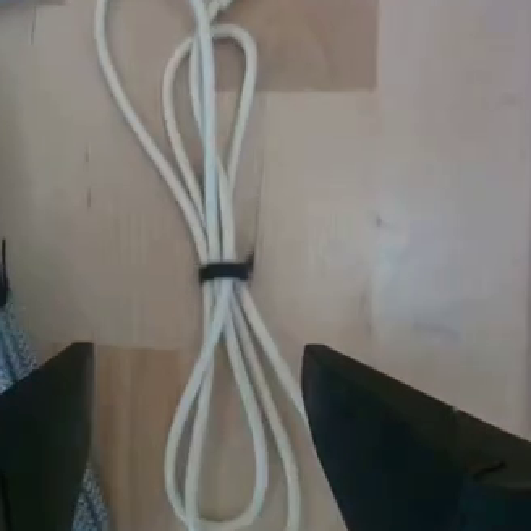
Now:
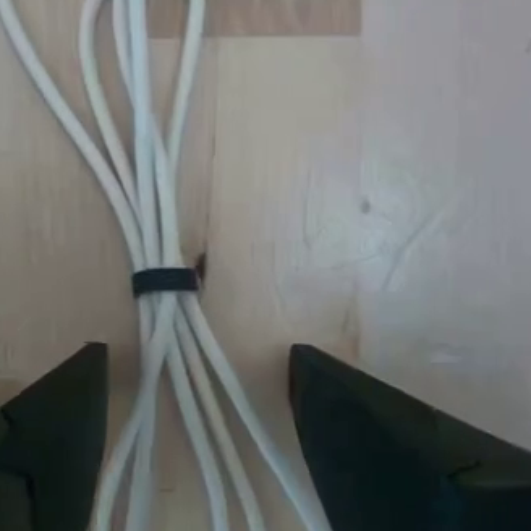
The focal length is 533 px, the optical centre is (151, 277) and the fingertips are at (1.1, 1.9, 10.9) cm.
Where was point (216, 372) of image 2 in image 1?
[261, 344]
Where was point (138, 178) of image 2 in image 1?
[205, 194]
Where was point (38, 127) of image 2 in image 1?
[127, 155]
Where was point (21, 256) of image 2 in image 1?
[113, 251]
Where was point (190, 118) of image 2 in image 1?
[244, 151]
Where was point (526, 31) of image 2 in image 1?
[503, 89]
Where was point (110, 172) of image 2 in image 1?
[182, 188]
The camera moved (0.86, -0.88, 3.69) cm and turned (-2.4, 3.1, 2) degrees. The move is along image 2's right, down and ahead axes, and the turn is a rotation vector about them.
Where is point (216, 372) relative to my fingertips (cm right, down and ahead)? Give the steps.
Same point in image 1: (261, 344)
Lens distortion: small
Without the rotation = (261, 344) rotated by (2.4, -3.1, -2) degrees = (233, 318)
Disparity in y = 318 − 372 = -54 px
Pixels from centre = 318 − 277 = 41 px
Depth = (focal length × move down − pixels from centre × move ahead) ÷ disparity = (533 × (-0.88) − 41 × 3.69) ÷ (-54) = (-469.04 − 151.29) ÷ (-54) = -620.33 ÷ (-54) = 11.5 cm
Right of the camera = (x − centre x) × depth ÷ focal length = (216 − 151) × 11.5 ÷ 533 = 1.4 cm
Down from the camera = (y − centre y) × depth ÷ focal length = (372 − 277) × 11.5 ÷ 533 = 2.0 cm
From the fingertips = (right, down, depth) − fingertips = (1.4, 2.0, 11.5) − (1.1, 1.9, 10.9) = (0.3, 0.1, 0.6) cm
Between the fingers? yes
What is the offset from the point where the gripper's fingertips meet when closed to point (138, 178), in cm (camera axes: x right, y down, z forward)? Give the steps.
Same point in image 1: (205, 194)
Lens distortion: small
Without the rotation = (205, 194) rotated by (2.4, -3.1, -2) degrees = (173, 170)
Disparity in x = 173 − 138 = 35 px
Pixels from centre = 173 − 151 = 22 px
Depth = (focal length × move right − pixels from centre × move ahead) ÷ disparity = (533 × 0.86 − 22 × 3.69) ÷ 35 = (458.38 − 81.18) ÷ 35 = 377.2 ÷ 35 = 10.8 cm
Right of the camera = (x − centre x) × depth ÷ focal length = (138 − 151) × 10.8 ÷ 533 = -0.3 cm
Down from the camera = (y − centre y) × depth ÷ focal length = (178 − 277) × 10.8 ÷ 533 = -2.0 cm
From the fingertips = (right, down, depth) − fingertips = (-0.3, -2.0, 10.8) − (1.1, 1.9, 10.9) = (-1.4, -3.9, -0.1) cm
Between the fingers? no
